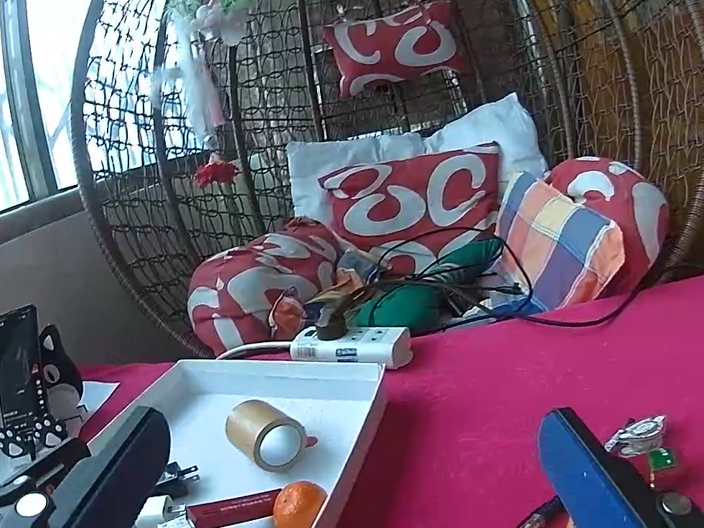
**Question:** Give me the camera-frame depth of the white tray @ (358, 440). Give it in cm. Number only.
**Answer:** 30.6

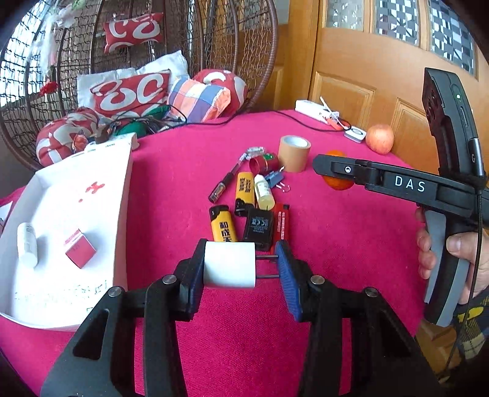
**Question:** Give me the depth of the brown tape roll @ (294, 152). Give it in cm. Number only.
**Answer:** 28.0

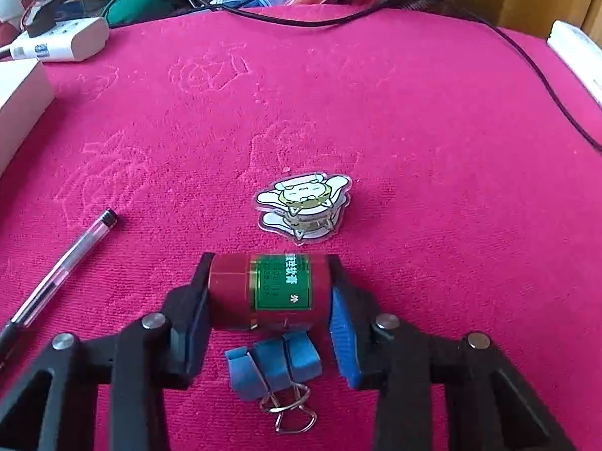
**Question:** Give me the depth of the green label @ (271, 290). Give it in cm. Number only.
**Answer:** 9.8

